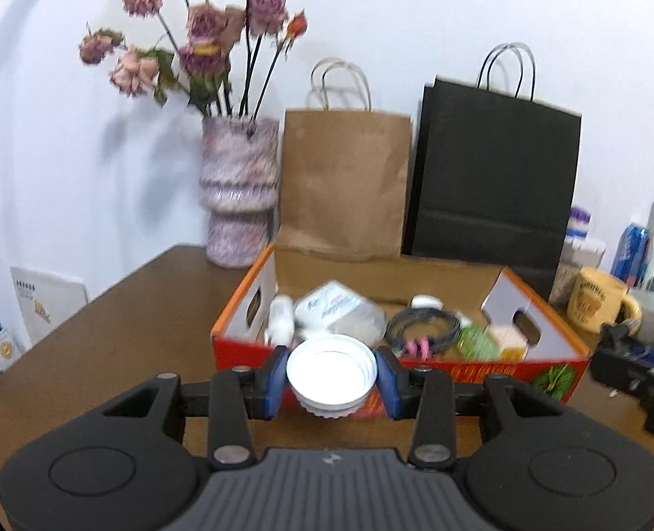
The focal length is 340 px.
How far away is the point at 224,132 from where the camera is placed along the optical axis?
460 millimetres

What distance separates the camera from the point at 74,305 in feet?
2.55

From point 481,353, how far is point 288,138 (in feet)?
1.42

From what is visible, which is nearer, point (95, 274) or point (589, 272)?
point (589, 272)

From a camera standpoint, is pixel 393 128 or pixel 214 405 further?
pixel 393 128

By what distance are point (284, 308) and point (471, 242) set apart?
29.6 cm

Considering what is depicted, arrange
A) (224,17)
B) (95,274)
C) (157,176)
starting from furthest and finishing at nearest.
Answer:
(95,274) > (157,176) > (224,17)

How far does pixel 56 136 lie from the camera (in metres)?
0.62

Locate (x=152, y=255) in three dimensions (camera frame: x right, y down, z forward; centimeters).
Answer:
(-38.8, -2.3, 69.5)

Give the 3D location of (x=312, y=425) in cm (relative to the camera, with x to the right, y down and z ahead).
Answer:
(-1.2, 12.8, 25.4)

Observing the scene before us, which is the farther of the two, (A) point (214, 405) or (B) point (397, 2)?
(B) point (397, 2)

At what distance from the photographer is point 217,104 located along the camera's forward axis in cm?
46.5

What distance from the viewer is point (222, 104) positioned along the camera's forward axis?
47.5 cm

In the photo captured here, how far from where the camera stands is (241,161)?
47.8cm

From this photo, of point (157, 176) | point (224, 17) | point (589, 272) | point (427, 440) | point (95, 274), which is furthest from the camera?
point (95, 274)

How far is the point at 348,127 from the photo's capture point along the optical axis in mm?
506

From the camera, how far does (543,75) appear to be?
1.536ft

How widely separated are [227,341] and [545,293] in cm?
50.2

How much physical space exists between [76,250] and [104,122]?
343 mm

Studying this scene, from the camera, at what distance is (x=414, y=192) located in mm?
507

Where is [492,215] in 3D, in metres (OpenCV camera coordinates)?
(0.245, -0.075, 0.466)

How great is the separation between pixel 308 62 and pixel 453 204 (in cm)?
34.8

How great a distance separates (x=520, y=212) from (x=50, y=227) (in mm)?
1084
